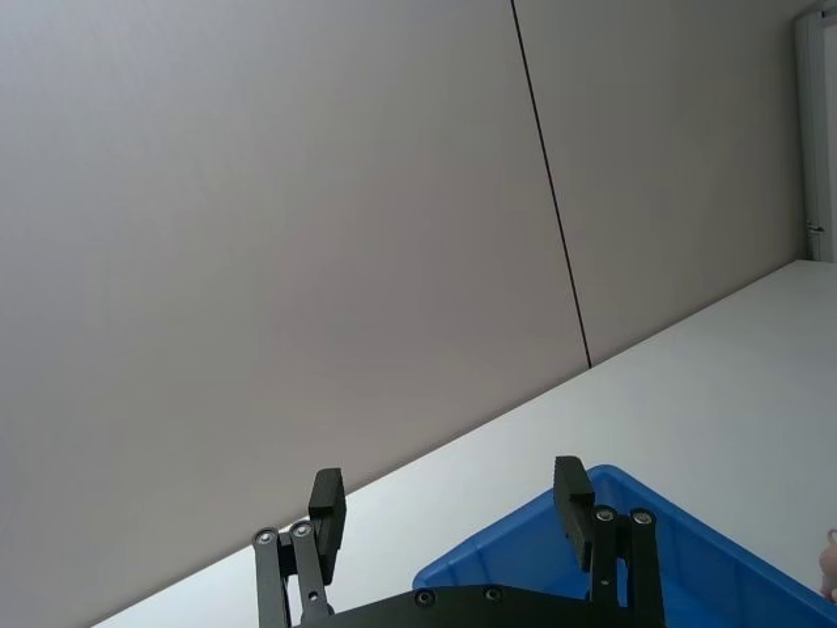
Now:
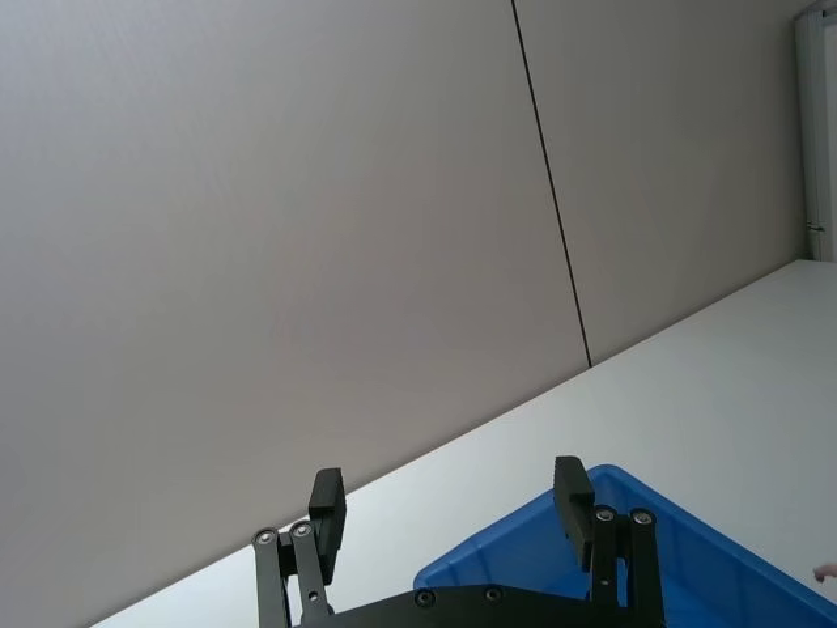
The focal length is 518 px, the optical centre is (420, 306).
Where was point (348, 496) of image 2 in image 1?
[348, 496]
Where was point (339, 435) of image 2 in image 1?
[339, 435]
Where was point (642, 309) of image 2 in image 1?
[642, 310]
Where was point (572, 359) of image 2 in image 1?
[571, 359]
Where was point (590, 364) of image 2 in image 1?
[590, 364]
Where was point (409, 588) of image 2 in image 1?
[409, 588]
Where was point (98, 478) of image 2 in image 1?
[99, 478]
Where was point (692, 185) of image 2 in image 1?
[692, 185]
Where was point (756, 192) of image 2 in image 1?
[756, 193]
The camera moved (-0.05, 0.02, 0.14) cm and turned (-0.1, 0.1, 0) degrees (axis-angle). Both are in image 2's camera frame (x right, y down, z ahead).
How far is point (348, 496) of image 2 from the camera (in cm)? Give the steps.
Same point in image 1: (348, 496)
Lens distortion: small
With the camera's turn undone = (348, 496) rotated by (0.1, -0.1, 0) degrees = (347, 495)
Parallax in x = 347 − 348 = -1 px, too small to triangulate
Depth by eye ≈ 57.3 cm
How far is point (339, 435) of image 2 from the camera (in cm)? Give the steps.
Same point in image 1: (339, 435)
Lens distortion: small
With the camera's turn undone = (339, 435) rotated by (0.1, -0.1, 0) degrees = (338, 434)
Parallax in x = 338 − 339 = -1 px, too small to triangulate
Depth by eye ≈ 57.1 cm
